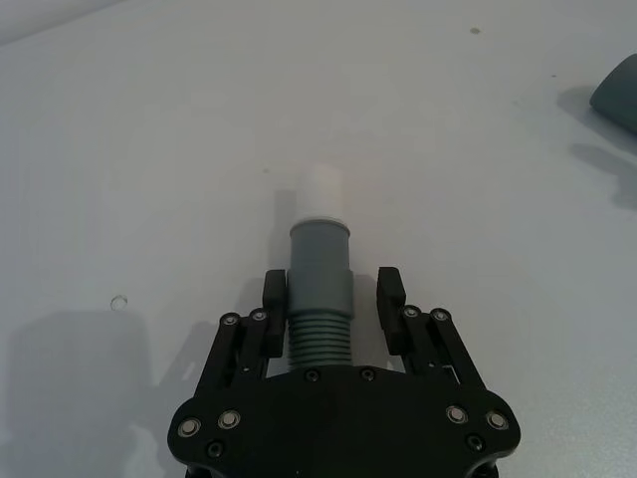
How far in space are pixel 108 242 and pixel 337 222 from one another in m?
0.12

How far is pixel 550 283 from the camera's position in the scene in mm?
167

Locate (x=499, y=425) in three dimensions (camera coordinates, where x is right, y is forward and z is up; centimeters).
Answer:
(4.5, 9.6, -4.6)

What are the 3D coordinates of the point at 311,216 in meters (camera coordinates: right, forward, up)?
(-0.003, 0.172, 0.010)

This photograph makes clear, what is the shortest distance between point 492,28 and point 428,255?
16.2 cm

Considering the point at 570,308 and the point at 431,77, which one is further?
the point at 431,77

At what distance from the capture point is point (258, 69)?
0.24 meters

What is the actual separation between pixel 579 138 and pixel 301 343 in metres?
0.18

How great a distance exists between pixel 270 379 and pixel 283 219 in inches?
4.13

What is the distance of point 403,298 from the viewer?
15.1 cm

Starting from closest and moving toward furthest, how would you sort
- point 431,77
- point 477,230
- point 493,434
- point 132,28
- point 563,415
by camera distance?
point 493,434, point 563,415, point 477,230, point 431,77, point 132,28

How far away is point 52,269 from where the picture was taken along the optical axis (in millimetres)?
196

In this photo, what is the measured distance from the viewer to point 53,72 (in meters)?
0.27

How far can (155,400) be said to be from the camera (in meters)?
0.17

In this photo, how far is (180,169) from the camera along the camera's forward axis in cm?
21.3

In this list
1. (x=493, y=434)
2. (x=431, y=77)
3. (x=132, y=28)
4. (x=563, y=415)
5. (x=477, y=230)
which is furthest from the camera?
(x=132, y=28)

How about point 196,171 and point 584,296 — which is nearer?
point 584,296

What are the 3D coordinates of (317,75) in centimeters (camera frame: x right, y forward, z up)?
(0.0, 22.7, 9.6)

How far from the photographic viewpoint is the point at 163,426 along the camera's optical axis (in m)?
0.16

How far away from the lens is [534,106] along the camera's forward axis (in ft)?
0.70

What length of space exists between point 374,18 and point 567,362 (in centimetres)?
22.2

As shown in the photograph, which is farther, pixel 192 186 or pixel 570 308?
pixel 192 186

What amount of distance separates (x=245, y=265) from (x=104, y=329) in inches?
2.81
